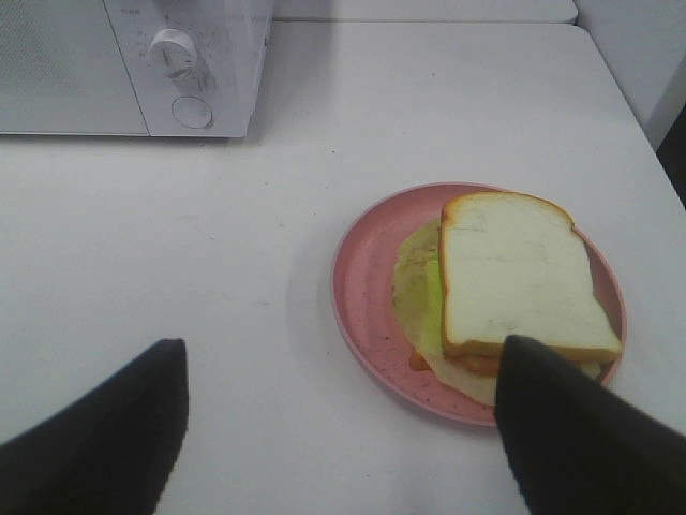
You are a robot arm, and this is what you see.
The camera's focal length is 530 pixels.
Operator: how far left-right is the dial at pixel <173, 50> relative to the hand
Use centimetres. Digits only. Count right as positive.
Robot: -12.7
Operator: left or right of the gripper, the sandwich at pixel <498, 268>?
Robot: right
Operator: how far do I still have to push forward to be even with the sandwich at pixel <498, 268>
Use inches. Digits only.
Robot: 9.4
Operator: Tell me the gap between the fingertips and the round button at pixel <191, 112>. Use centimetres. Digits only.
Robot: 42.4
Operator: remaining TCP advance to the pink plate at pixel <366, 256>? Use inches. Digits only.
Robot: 11.8
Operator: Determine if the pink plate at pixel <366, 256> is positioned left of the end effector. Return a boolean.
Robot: false
